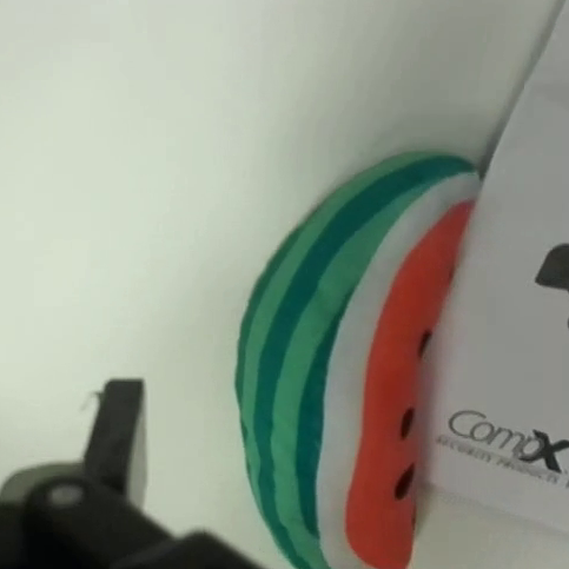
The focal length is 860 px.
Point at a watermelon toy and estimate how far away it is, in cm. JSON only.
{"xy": [352, 286], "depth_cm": 20.1}
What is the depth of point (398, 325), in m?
0.203
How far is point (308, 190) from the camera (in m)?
0.243
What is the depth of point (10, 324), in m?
0.279
